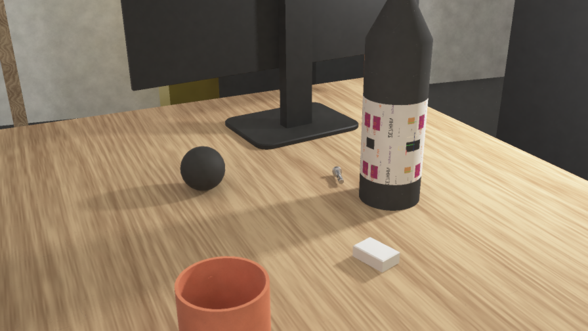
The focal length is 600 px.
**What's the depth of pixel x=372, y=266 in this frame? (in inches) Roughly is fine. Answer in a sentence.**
It's roughly 28 in from the lens.

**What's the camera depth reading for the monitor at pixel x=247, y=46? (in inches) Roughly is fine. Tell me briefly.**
41 in from the camera.

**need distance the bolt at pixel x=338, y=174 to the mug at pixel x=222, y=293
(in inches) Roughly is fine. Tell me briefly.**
Straight line: 16 in.

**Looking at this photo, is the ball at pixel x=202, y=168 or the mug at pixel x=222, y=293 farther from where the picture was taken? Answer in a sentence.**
The more distant is the ball.

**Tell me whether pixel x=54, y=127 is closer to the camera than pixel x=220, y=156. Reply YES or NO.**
NO

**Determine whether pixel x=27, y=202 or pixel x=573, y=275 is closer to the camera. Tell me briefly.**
Pixel x=573, y=275, I think.

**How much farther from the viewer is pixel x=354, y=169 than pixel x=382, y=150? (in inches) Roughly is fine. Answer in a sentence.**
My estimate is 6 in.

